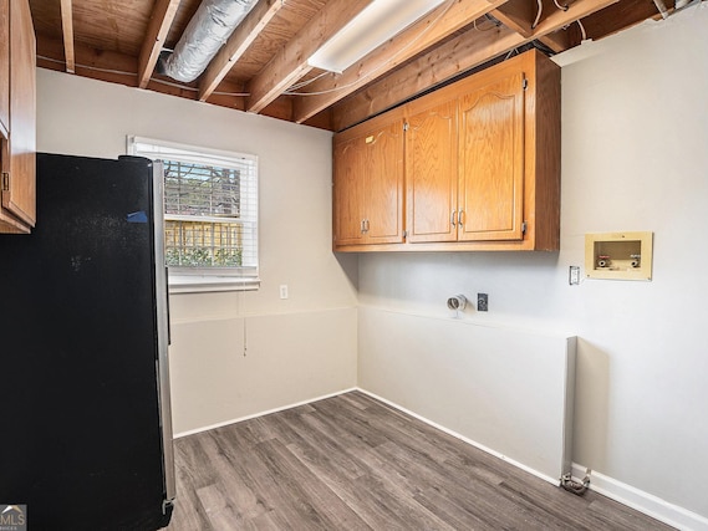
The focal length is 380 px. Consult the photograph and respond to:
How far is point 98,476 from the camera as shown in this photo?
138 cm

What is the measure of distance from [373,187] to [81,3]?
2.19 meters

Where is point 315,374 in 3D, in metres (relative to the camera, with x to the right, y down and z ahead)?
(-0.36, 1.02, 3.53)

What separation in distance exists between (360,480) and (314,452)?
17.6 inches

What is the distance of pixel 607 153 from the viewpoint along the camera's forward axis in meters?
2.17

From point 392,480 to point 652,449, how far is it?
4.59ft

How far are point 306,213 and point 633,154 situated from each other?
95.1 inches

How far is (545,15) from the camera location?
2010 millimetres

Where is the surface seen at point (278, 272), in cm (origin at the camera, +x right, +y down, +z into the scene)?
(-67, 7, 334)

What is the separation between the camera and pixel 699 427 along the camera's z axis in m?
1.89

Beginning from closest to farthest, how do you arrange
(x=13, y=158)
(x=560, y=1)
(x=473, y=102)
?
(x=13, y=158) < (x=560, y=1) < (x=473, y=102)

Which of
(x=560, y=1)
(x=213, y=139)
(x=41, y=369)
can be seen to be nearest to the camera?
(x=41, y=369)

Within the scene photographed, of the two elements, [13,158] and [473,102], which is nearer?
[13,158]

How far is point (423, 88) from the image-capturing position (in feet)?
9.15

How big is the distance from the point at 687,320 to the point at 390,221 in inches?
74.7

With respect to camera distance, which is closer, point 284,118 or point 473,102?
point 473,102

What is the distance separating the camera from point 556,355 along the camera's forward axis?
226 cm

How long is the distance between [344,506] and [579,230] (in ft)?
6.79

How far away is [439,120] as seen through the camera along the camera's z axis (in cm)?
266

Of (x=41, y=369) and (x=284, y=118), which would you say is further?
(x=284, y=118)

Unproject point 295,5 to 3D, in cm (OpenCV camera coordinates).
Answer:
(-33, -147, 215)

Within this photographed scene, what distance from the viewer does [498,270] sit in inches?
107

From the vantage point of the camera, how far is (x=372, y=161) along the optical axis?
10.6 ft
